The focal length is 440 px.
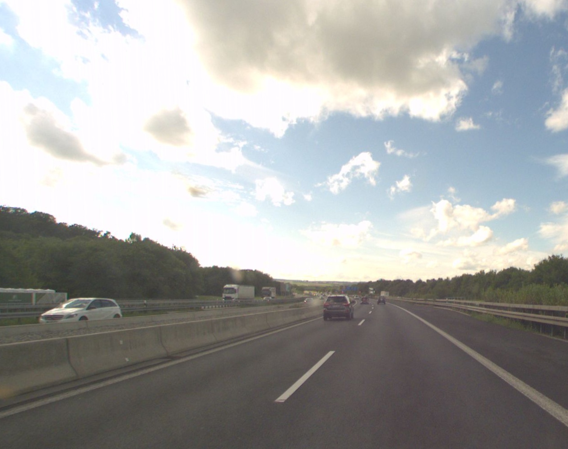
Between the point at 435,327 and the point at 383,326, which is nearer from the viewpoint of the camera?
the point at 435,327

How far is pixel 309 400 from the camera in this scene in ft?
20.7

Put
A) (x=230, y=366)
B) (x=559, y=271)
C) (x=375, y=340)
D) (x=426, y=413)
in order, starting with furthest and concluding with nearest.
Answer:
(x=559, y=271) → (x=375, y=340) → (x=230, y=366) → (x=426, y=413)

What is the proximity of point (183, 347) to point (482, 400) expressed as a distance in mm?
10106

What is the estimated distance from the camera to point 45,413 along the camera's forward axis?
21.6 ft

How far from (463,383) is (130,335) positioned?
27.2ft

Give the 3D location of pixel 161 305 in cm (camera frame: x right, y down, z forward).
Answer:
(-1214, 854, 4918)

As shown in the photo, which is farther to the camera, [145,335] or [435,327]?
[435,327]

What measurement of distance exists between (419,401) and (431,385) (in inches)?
41.3

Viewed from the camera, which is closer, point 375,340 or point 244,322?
point 375,340

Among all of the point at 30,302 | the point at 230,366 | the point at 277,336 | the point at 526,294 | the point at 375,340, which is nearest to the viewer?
the point at 230,366

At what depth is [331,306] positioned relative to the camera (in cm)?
2742

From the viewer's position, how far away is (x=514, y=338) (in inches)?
540

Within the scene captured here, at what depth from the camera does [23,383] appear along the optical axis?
8.37 metres

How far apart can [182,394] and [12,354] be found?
3.14 m

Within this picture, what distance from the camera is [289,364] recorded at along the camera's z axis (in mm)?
10063

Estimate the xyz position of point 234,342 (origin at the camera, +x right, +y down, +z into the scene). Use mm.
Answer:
(-1619, 4078, 15740)

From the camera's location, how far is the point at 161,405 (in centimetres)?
665

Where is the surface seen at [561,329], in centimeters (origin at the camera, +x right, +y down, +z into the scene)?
(1076, 389, 1483)

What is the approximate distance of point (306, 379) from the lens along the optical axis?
317 inches

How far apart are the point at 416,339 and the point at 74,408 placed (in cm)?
1079

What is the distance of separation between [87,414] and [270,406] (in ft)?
7.83

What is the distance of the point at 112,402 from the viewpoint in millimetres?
6988
